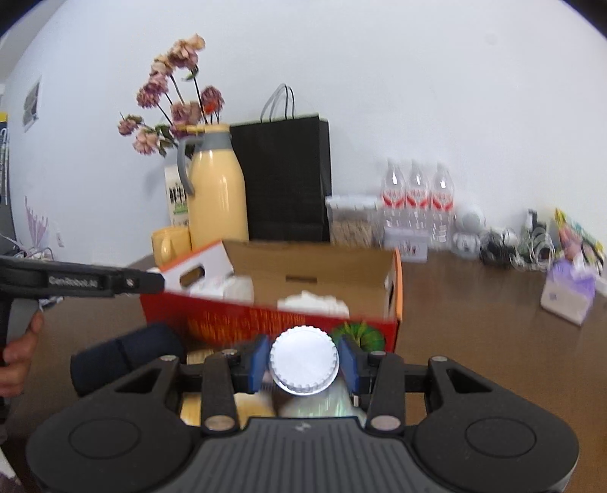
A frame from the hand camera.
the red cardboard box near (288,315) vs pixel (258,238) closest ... the red cardboard box near (288,315)
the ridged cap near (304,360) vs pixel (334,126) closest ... the ridged cap near (304,360)
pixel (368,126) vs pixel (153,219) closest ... pixel (368,126)
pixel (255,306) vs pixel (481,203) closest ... pixel (255,306)
